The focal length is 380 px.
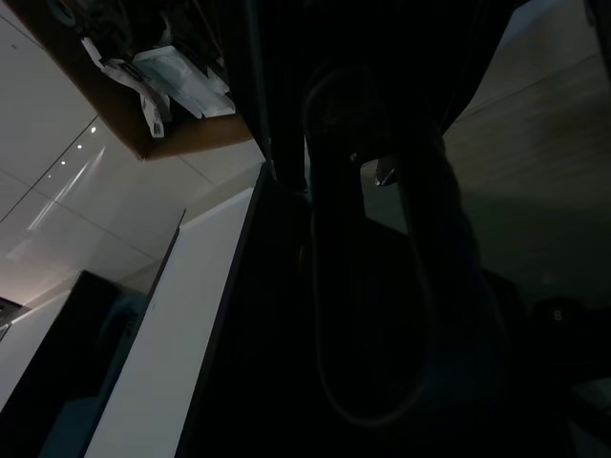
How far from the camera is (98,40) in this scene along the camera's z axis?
580mm

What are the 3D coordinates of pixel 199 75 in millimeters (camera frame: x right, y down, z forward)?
(-188, -272, 658)

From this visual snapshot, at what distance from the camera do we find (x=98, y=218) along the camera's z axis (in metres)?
1.162

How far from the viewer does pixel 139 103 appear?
0.746 meters

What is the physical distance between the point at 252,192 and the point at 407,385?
85.1cm

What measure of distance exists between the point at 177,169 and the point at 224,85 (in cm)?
37.5

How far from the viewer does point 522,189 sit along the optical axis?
36.57 inches

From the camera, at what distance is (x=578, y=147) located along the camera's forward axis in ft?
2.760

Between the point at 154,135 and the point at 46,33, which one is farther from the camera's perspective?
the point at 154,135

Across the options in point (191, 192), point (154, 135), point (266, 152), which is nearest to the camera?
point (266, 152)

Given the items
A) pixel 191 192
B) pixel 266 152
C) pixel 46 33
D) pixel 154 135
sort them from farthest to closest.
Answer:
pixel 191 192 > pixel 154 135 > pixel 46 33 > pixel 266 152

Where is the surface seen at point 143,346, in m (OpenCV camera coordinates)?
(-0.362, 0.256, 0.834)

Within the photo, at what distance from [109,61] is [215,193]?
0.447 m

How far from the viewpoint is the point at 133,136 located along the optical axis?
2.423 feet

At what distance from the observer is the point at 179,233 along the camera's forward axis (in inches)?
40.74

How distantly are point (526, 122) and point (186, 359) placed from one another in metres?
0.853

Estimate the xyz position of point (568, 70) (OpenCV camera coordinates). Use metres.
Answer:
(0.502, -0.309, 0.723)

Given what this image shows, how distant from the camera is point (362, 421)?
7.2cm

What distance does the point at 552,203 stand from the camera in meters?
0.950

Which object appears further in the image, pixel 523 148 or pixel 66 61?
pixel 523 148

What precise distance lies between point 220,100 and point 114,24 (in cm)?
20.7

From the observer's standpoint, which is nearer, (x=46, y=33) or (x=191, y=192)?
(x=46, y=33)
